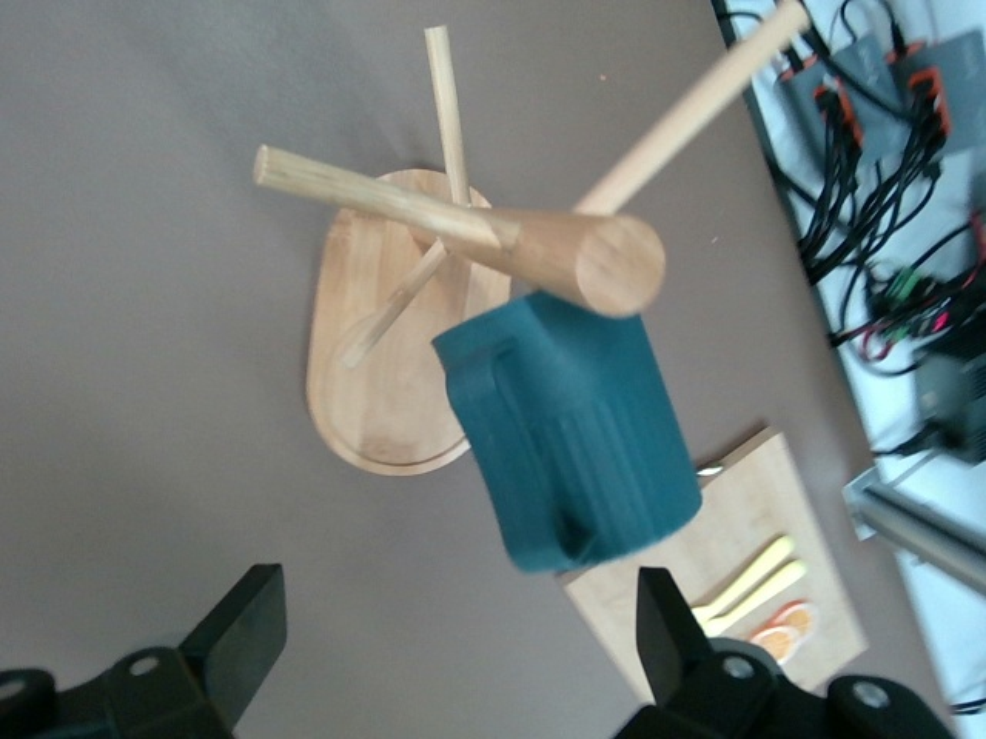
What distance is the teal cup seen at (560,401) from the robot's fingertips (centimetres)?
7.1cm
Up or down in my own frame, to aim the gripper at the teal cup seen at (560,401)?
up
